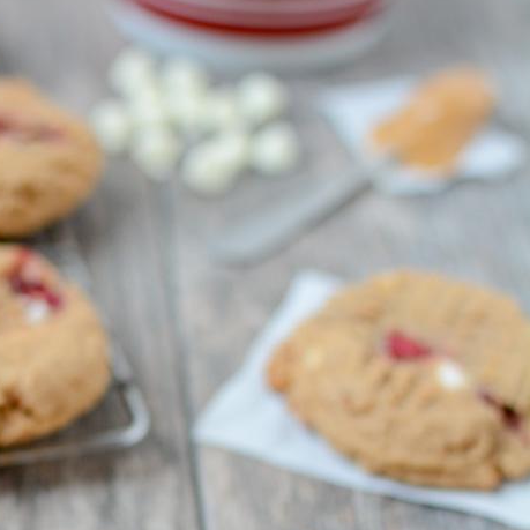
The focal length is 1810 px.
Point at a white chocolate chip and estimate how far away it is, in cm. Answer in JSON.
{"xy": [216, 163], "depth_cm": 53.5}
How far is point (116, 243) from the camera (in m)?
0.519
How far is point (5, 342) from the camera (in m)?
0.439
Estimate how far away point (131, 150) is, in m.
0.553
